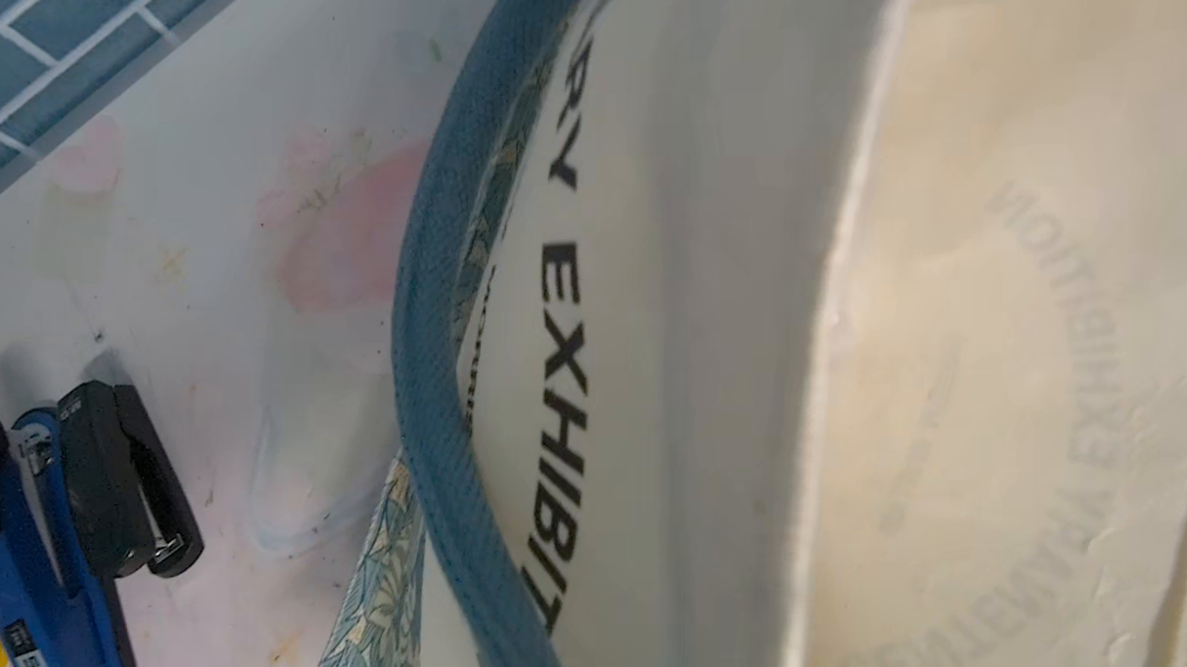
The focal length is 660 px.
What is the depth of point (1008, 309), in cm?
19.6
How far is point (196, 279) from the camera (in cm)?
38.9
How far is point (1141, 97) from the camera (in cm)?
16.8
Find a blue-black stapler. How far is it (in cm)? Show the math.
Location: (60, 496)
Endpoints: (21, 416), (134, 659)
Size in the image = √((134 - 21)² + (659 - 416)²) = 268 px
Physical size ≈ 14.7 cm
Distance from the camera = focal length × physical size / size in the image = 660 × 14.7 / 268 = 36.2 cm
